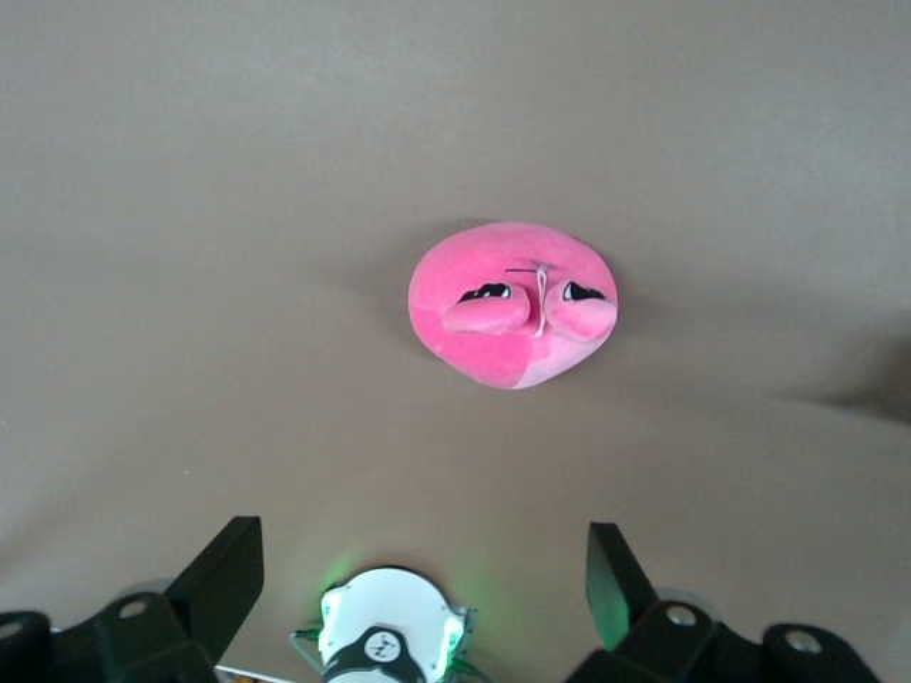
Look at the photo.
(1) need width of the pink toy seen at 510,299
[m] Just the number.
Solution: 0.175
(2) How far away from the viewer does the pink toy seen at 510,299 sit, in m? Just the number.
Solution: 0.392
